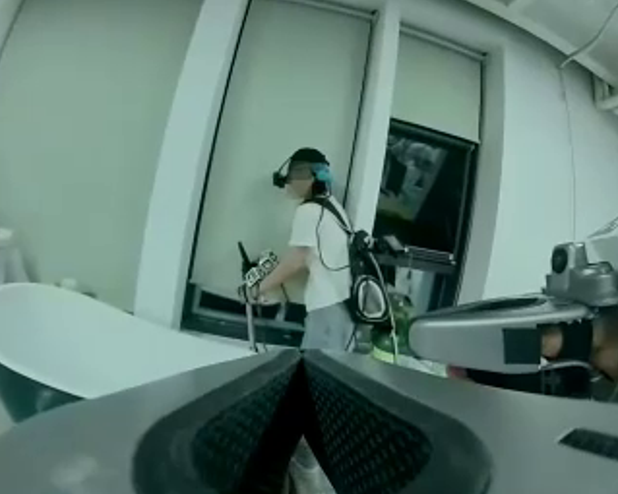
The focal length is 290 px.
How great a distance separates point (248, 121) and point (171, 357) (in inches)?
50.12

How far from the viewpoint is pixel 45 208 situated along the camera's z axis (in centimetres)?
135.5

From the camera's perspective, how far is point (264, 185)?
1561mm

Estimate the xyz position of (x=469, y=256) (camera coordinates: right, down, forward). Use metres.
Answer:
(1.005, 0.078, 1.737)

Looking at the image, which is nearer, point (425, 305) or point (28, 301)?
point (28, 301)

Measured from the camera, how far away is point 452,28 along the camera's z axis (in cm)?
146.6

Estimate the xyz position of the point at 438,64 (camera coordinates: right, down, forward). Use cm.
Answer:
(86.9, -116.7, 161.9)

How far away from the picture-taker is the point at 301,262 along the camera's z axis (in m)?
1.249

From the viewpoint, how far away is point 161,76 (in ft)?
4.551

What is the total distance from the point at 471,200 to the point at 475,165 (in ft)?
0.766

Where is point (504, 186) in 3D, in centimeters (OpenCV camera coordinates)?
(115.4, -32.4, 153.6)

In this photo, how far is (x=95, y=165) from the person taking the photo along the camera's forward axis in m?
1.384

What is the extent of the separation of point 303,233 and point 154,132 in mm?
1029

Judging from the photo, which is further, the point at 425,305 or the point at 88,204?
the point at 425,305

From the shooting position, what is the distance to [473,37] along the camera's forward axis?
1.498m

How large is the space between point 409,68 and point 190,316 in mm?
2016

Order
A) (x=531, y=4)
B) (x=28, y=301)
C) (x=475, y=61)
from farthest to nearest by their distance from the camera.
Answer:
(x=475, y=61) → (x=531, y=4) → (x=28, y=301)

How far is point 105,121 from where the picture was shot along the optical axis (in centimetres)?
136.4

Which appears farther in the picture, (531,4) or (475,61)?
(475,61)

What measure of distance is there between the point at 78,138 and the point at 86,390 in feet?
4.606

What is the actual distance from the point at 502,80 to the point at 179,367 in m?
2.416

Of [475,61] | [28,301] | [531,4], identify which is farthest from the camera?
[475,61]

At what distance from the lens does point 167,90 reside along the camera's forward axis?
1.402m
